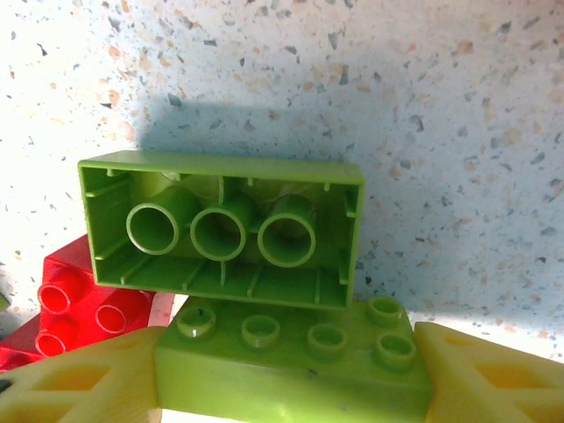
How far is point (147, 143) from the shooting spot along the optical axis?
97 millimetres

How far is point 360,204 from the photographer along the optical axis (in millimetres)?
71

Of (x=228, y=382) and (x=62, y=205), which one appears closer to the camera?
(x=228, y=382)

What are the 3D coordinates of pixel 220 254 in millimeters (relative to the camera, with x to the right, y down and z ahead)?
(-15, 9, 82)

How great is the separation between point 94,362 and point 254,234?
0.046 metres

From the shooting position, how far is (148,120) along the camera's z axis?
0.095 meters

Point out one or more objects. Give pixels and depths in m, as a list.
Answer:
- red lego (71, 308): 0.095 m
- lime green lego (291, 358): 0.079 m

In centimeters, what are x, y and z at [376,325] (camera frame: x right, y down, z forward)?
(2.5, 2.9, 9.1)

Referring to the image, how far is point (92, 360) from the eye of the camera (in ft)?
0.233

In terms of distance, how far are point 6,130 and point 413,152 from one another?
11.7cm

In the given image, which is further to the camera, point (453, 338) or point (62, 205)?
point (62, 205)

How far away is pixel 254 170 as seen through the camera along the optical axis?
2.95 inches

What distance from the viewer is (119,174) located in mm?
80

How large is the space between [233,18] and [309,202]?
49 millimetres

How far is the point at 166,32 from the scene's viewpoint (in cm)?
8.7

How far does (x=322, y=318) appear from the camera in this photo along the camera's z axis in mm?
92
